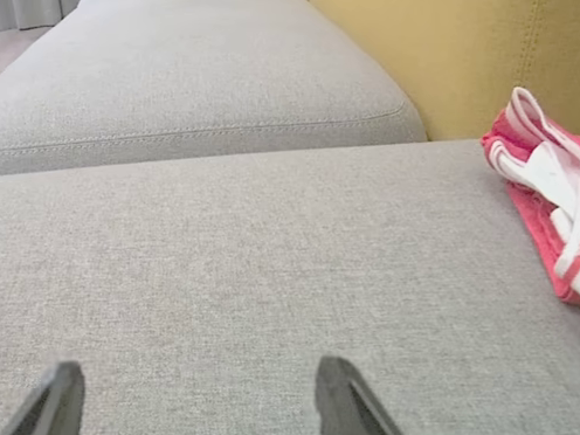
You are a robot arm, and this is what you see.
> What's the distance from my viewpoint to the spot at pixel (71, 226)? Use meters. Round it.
0.30 m
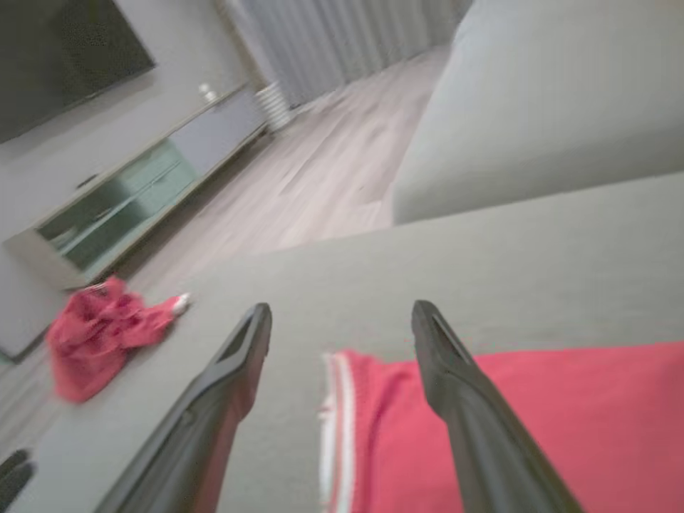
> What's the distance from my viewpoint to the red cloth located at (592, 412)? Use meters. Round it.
0.15 m
